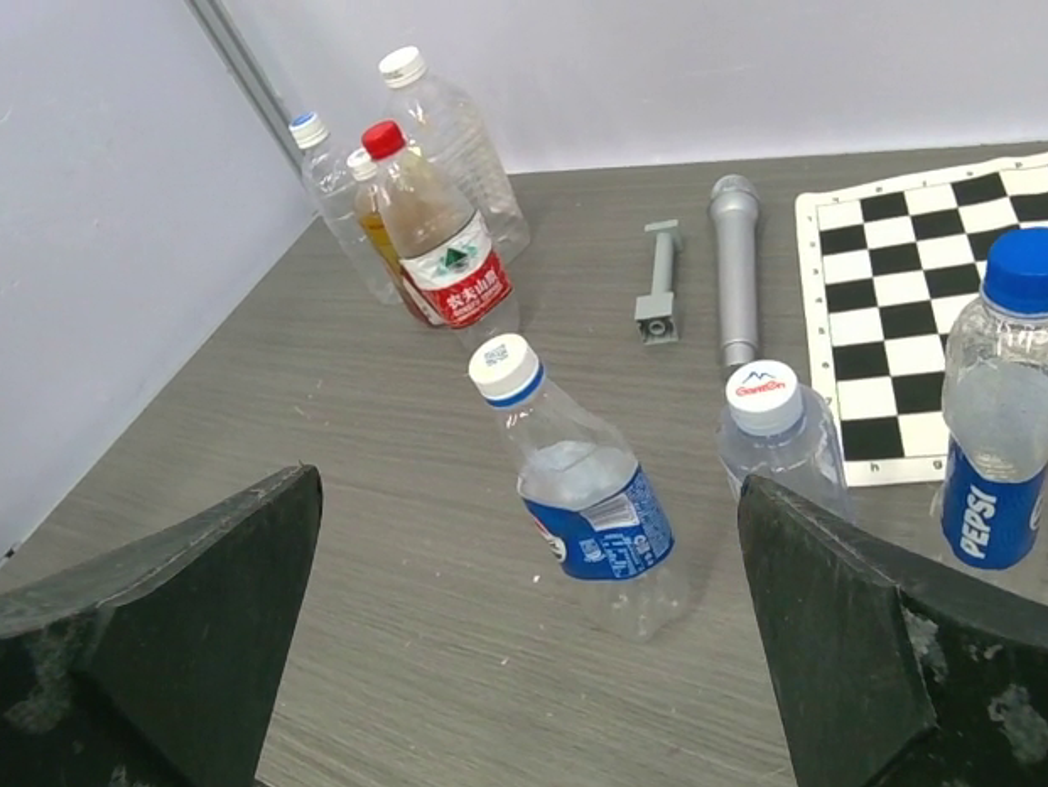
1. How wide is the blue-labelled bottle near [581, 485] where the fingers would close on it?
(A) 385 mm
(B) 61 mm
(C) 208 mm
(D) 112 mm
(B)
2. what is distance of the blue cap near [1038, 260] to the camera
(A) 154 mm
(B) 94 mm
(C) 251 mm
(C)
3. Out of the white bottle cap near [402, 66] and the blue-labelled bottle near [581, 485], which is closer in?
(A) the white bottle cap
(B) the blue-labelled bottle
(B)
